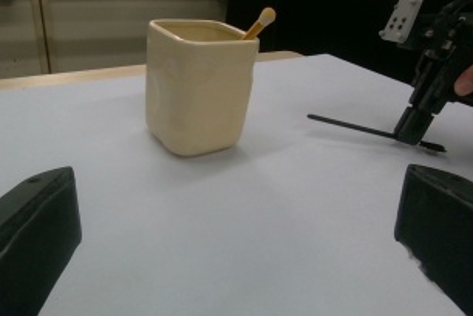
In reality, the cup is 3.9 in wide.
The cup has a depth from the camera of 10.4 in.
